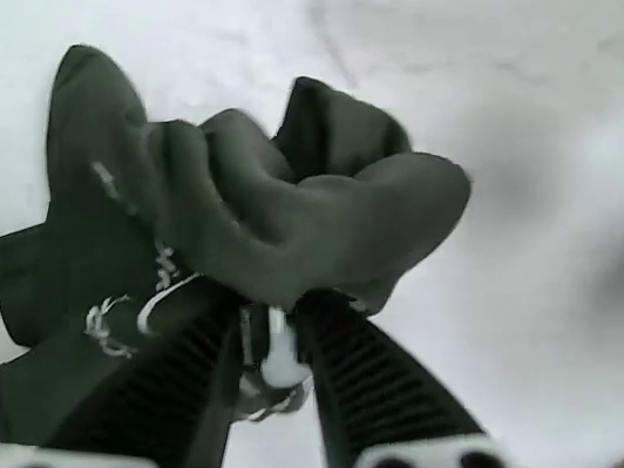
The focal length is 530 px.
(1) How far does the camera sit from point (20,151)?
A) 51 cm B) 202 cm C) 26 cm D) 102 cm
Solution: C)
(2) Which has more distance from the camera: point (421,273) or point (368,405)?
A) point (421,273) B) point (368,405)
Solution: A)
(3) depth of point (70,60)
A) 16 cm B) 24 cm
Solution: B)
